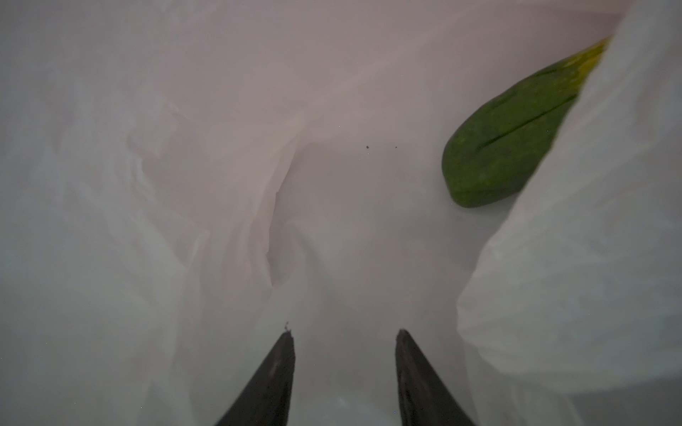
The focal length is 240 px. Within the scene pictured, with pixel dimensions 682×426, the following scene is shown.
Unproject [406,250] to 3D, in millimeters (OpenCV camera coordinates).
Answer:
(41, 27, 156)

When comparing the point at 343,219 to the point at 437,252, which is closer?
the point at 437,252

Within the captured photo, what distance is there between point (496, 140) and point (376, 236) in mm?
89

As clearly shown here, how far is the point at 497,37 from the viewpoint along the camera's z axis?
0.169 metres

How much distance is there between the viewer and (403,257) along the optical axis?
155 millimetres

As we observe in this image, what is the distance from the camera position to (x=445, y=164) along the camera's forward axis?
0.474 ft

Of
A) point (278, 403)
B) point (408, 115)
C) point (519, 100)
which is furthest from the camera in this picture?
point (408, 115)

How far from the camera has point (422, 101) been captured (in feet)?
0.596

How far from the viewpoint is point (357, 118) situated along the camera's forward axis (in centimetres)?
20.5

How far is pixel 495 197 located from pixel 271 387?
5.29 inches

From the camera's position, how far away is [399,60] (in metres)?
0.204

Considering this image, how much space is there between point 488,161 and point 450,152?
2.2 centimetres

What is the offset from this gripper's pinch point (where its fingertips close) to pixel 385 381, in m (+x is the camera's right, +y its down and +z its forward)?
(0.025, 0.043, 0.042)

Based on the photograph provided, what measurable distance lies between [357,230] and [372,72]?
0.133m

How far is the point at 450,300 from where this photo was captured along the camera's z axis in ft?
0.440

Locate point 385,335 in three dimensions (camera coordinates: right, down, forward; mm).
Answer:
(26, 72, 145)

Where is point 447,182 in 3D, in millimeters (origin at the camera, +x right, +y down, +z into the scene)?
(63, -14, 144)

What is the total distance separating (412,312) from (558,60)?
16.8cm

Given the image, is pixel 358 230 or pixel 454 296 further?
pixel 358 230

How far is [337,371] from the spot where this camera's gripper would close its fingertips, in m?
0.074

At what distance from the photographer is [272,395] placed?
70mm

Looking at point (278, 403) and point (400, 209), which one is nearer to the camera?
point (278, 403)

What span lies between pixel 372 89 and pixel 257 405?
0.209 metres

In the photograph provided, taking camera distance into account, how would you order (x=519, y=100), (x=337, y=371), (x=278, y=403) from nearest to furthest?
(x=278, y=403)
(x=519, y=100)
(x=337, y=371)

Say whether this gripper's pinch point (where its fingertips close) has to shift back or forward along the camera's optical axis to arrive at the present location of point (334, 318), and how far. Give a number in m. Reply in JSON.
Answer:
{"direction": "forward", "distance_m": 0.070}

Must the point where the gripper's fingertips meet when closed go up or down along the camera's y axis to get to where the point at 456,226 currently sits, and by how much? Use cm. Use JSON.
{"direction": "up", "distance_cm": 3.9}

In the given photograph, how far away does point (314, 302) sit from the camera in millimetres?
175
